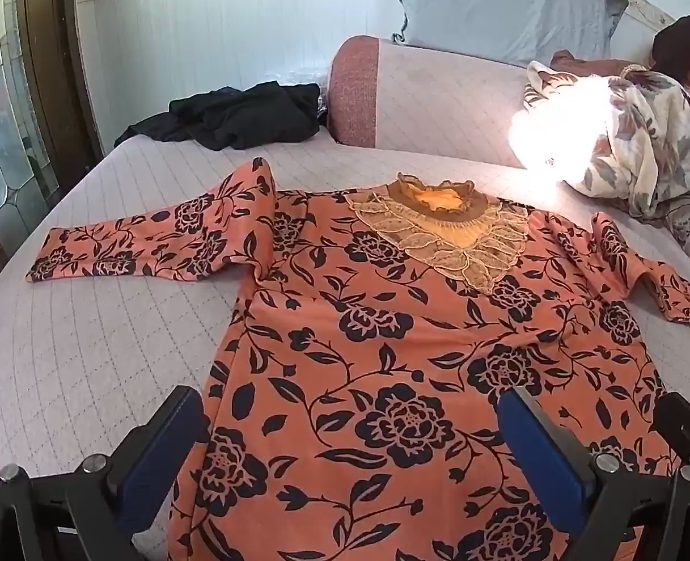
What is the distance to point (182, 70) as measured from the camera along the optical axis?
2.885 ft

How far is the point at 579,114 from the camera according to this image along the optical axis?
535mm

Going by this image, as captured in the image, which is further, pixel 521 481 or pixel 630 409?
pixel 630 409

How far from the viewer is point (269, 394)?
0.272 m

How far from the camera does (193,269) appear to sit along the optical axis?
37.2 cm

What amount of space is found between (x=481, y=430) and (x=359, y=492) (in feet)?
0.364

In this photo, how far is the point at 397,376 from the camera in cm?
28.8

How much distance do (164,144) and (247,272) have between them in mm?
507

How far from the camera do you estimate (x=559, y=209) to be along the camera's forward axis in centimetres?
54.6

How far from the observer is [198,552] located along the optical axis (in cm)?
17.9

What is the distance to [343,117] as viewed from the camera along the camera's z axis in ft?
2.285

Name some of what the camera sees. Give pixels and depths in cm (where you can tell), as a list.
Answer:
- lace collar (440, 232)
- orange flowered shirt (406, 387): 28.2 cm
- bed (83, 353): 29.0 cm

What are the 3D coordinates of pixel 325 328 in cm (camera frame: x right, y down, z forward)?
(-1.8, 4.5, 32.6)

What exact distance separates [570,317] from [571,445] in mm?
327

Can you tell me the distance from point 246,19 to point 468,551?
1.189 metres

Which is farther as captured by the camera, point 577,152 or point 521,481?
point 577,152

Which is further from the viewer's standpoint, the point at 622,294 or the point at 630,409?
the point at 622,294

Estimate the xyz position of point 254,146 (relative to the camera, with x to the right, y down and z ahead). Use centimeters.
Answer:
(-17.8, -26.5, 63.9)
